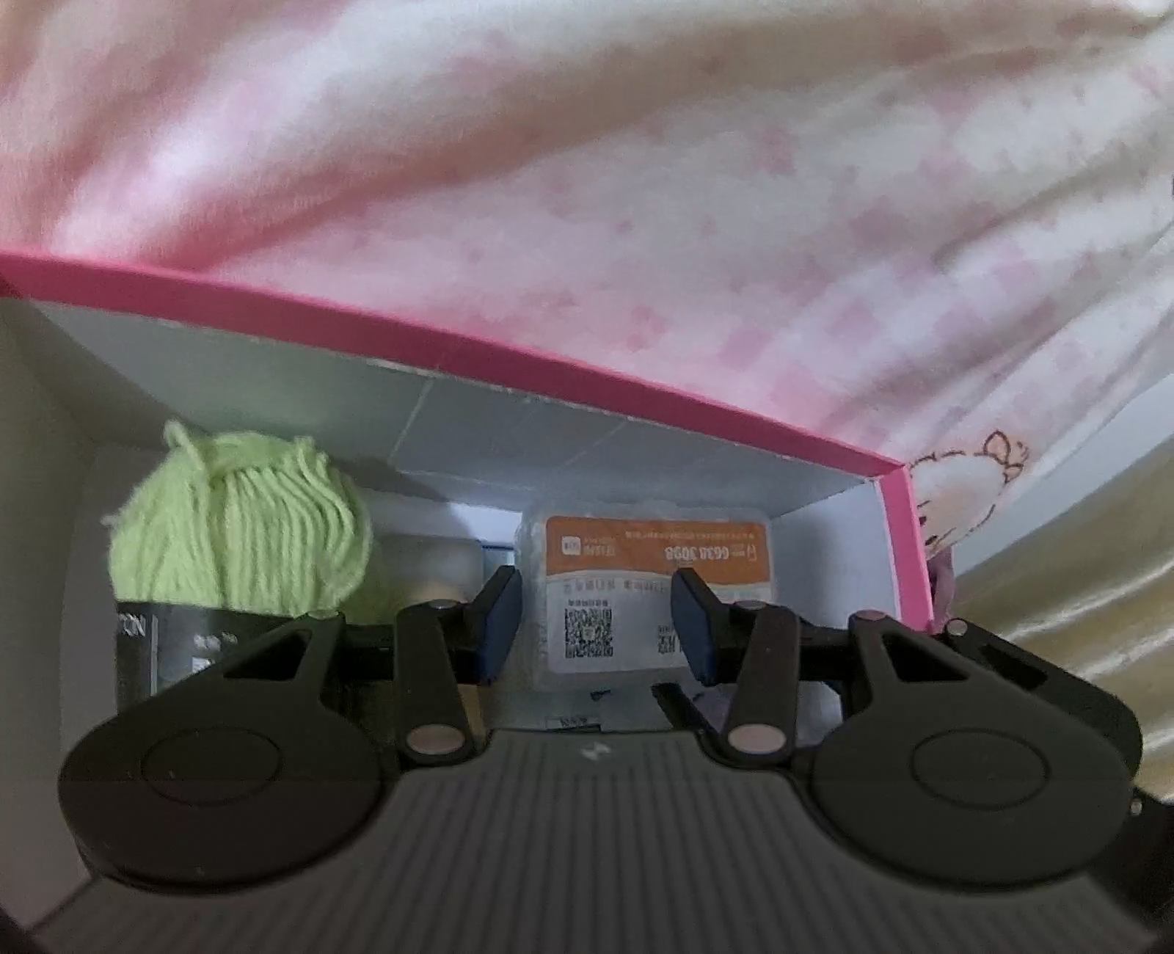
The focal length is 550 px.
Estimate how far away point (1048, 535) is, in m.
0.529
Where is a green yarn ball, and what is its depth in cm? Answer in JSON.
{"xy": [242, 521], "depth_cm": 10.3}
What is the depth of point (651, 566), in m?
0.164
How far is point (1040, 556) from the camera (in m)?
0.486
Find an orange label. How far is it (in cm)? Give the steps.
Position in the image: (731, 555)
Endpoints: (657, 573), (659, 520)
Size in pixels = √((659 - 657)² + (573 - 520)²) = 53 px
Physical size ≈ 1.6 cm
Distance from the camera = focal length · physical size / size in pixels = 550 · 1.6 / 53 = 16.6 cm
